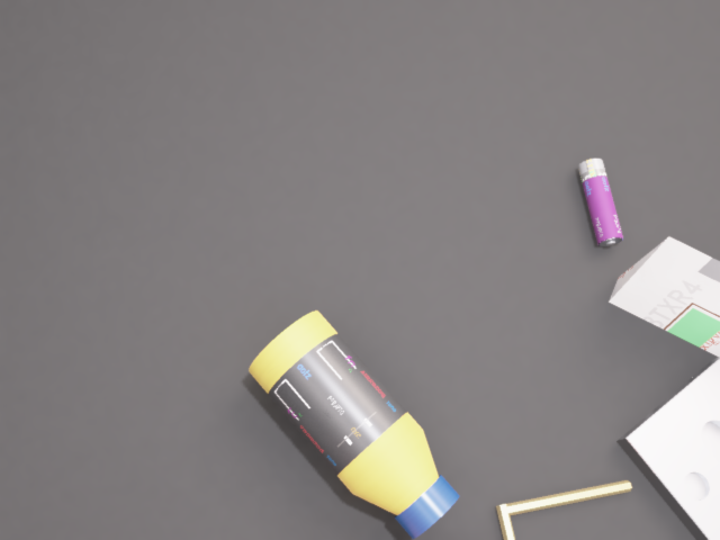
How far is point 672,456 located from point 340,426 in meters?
0.177 m.
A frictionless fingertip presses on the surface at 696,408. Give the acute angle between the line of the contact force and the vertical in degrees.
0 degrees.
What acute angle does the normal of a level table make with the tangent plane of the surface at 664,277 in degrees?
15 degrees.
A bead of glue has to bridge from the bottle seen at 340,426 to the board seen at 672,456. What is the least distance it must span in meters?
0.097 m.
